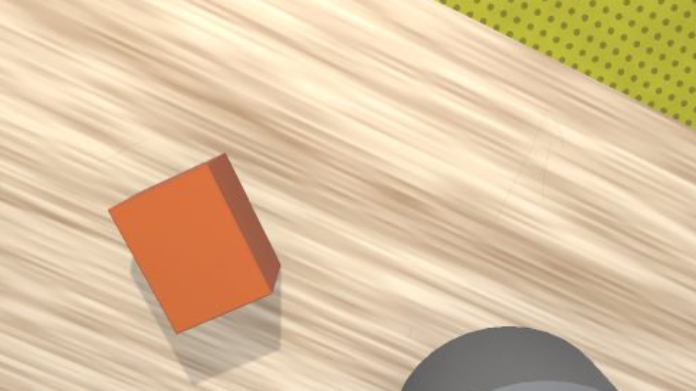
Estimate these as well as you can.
In this image, the depth of the block at (199, 243) is roughly 0.210 m.
In this image, the depth of pixel (557, 270) is roughly 0.254 m.
In this image, the depth of pixel (364, 232) is roughly 0.248 m.
In this image, the depth of pixel (573, 131) is roughly 0.241 m.
In this image, the depth of pixel (571, 75) is roughly 0.236 m.
In this image, the depth of pixel (84, 40) is roughly 0.229 m.
The block at (199, 243) lies at a distance from pixel (364, 232) of about 0.076 m.
From the viewpoint of this photo, pixel (672, 324) is 0.260 m away.
